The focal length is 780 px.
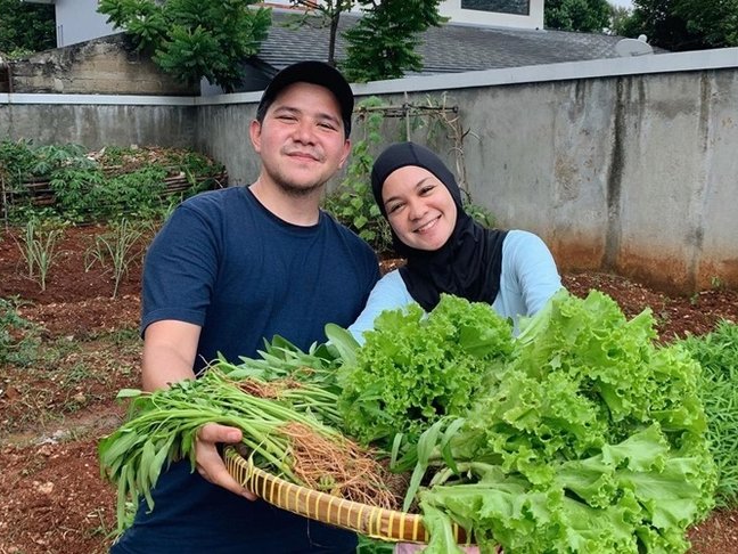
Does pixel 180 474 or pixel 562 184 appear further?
pixel 562 184

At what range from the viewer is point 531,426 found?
52.5 inches

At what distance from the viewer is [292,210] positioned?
2.23 m

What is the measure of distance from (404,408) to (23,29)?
2941cm

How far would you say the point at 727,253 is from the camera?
20.1 feet

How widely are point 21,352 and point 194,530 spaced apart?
4191 mm

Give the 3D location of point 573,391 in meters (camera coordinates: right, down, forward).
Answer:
(0.36, 0.20, 1.37)

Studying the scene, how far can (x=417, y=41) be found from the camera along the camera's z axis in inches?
449

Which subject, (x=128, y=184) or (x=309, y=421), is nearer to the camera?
(x=309, y=421)

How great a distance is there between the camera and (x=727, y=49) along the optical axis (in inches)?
238

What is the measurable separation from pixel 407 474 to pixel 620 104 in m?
6.03

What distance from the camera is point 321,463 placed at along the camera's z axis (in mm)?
1453

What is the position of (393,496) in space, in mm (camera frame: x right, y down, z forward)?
(44, 396, 1417)

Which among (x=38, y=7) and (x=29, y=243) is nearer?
(x=29, y=243)

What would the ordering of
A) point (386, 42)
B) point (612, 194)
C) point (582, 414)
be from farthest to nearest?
1. point (386, 42)
2. point (612, 194)
3. point (582, 414)

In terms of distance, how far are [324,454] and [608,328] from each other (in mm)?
590

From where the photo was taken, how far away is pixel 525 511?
124 centimetres

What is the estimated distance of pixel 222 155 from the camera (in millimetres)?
13308

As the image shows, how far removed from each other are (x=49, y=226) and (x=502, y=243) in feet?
32.0

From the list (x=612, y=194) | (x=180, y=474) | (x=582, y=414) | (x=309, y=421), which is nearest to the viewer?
(x=582, y=414)

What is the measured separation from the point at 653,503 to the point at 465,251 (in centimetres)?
106

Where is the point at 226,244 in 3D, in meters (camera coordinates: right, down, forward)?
(-0.38, -0.09, 2.09)

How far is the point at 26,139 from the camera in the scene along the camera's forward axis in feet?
40.0
